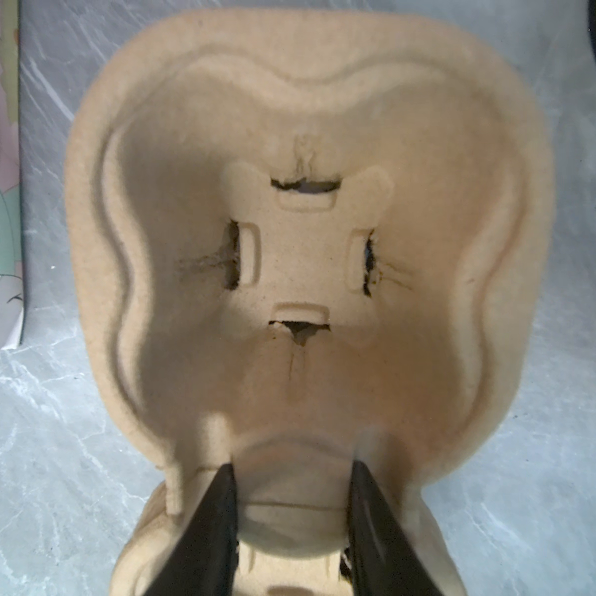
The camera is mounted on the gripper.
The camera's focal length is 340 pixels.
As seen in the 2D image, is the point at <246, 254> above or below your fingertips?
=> above
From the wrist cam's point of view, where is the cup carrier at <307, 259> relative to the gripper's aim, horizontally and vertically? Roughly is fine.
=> right by 0.01 m, up by 0.04 m
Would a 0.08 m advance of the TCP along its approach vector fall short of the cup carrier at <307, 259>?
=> no
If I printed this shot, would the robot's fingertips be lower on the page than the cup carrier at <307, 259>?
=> yes
